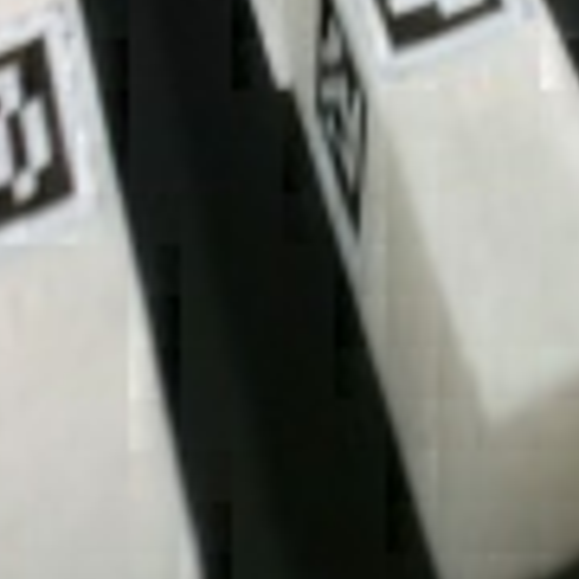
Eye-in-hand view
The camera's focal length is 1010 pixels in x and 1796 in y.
point-to-point distance pixel column 9, row 221–pixel column 112, row 144 (millimetres): 47
more distant of pixel column 498, row 376 / pixel column 511, row 54: pixel column 511, row 54
pixel column 562, row 543 camera depth (millimetres): 152
pixel column 562, row 543 to pixel column 164, row 453 dist (millimetres): 63
camera-nearest of pixel column 112, row 144 and pixel column 350, row 131: pixel column 350, row 131
pixel column 9, row 221 distance from lens (millimetres): 141
range to pixel column 164, row 453 (millimetres): 127
